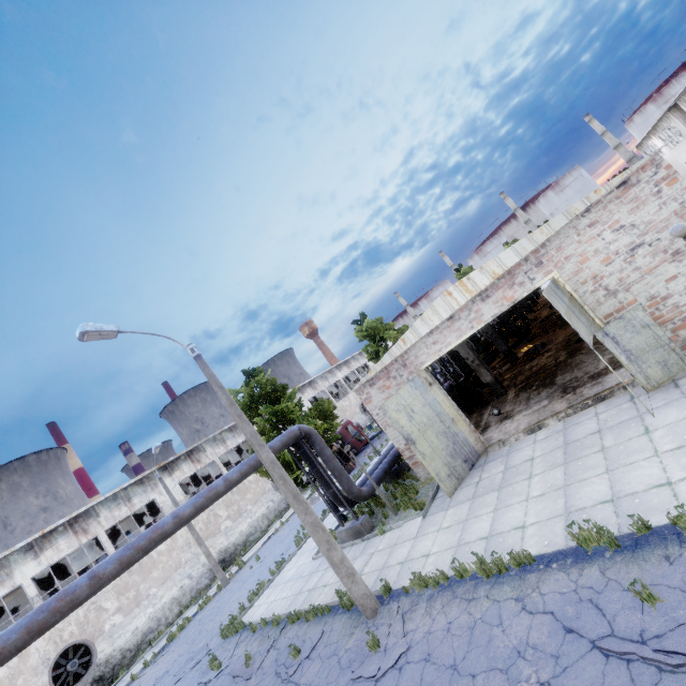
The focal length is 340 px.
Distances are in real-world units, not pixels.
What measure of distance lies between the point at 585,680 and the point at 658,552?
2252 millimetres

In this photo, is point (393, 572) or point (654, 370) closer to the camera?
point (654, 370)

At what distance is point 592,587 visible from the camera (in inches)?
220

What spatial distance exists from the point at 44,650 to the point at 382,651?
78.6ft

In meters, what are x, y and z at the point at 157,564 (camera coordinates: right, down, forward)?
(-13.44, 16.00, 24.80)

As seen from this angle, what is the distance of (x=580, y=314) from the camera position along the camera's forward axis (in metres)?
9.79

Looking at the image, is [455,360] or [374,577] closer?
[374,577]

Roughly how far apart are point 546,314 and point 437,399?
23.2m

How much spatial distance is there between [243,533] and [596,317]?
30.5 meters

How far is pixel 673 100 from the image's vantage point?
28.4 m

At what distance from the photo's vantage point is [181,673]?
14.5m

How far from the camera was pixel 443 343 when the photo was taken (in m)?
13.1

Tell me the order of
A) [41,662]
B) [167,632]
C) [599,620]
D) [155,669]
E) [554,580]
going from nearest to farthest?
[599,620] → [554,580] → [155,669] → [41,662] → [167,632]

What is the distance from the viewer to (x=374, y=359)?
97.3 feet

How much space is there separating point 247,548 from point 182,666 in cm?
1389

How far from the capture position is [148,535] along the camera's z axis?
9.54 m

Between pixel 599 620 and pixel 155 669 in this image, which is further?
pixel 155 669

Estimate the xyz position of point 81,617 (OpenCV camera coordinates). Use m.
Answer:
(-16.04, 16.90, 21.08)

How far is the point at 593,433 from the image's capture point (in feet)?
31.0

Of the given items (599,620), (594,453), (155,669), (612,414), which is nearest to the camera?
(599,620)

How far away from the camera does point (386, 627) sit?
26.7 ft

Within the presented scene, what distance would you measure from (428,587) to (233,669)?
838 cm

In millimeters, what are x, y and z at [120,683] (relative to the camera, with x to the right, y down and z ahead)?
(-12685, 19410, 19562)
